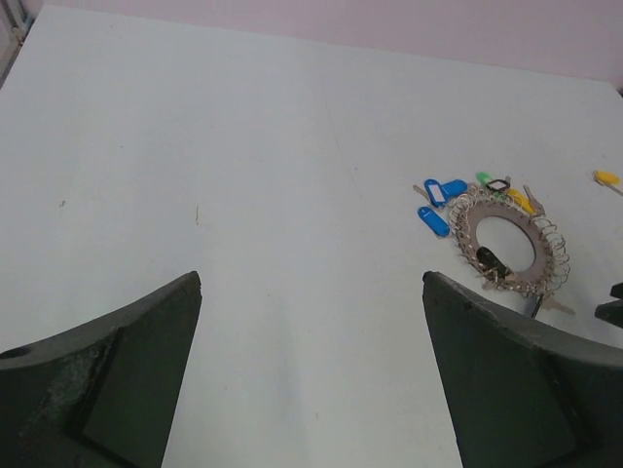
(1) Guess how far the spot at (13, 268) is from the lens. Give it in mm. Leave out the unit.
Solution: 359
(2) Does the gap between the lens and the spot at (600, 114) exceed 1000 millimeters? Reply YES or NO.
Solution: NO
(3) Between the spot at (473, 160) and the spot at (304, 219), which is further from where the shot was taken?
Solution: spot at (473, 160)
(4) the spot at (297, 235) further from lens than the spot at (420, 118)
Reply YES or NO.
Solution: NO
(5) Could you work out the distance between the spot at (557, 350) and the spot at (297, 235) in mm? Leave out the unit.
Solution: 377
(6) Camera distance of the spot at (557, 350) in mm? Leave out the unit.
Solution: 76
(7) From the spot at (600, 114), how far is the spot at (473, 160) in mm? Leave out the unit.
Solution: 378
